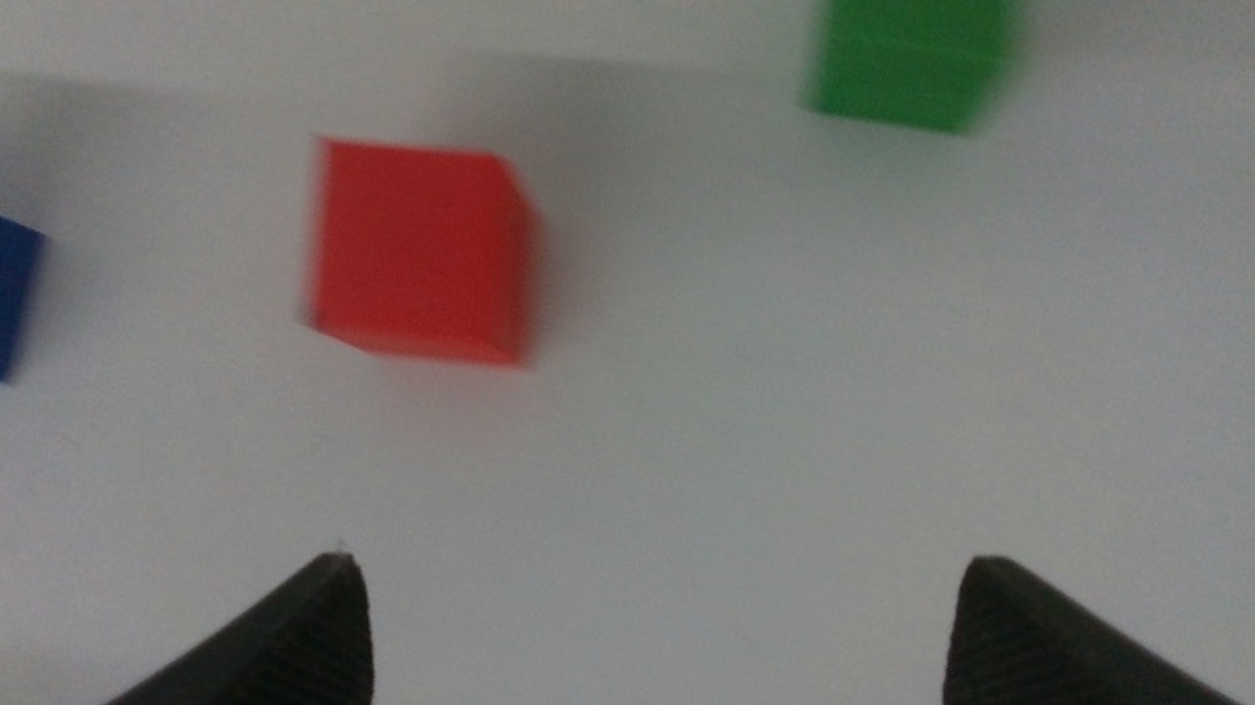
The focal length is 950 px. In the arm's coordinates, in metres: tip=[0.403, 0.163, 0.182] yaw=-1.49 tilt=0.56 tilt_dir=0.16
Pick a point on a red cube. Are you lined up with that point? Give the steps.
Red cube: pixel (420, 249)
Spot straight below the gripper: (654, 608)
Error right in the image ≈ -0.058 m
Error up in the image ≈ 0.090 m
Image right, in the arm's axes = (cos(yaw), sin(yaw)) = (cos(-1.49), sin(-1.49)) = (0.081, -0.997)
Image up, in the arm's axes = (-sin(yaw), cos(yaw)) = (0.997, 0.081)
Move = error right × image right + error up × image up = -0.058 × (0.081, -0.997) + 0.090 × (0.997, 0.081) = (0.085, 0.065) m
Target = tip + move = (0.403, 0.163) + (0.085, 0.065) = (0.488, 0.228) m
Distance to move = √(0.085² + 0.065²) = 0.107 m
Lined up (within 0.02 m)? 0.107 ≥ 0.02, so no
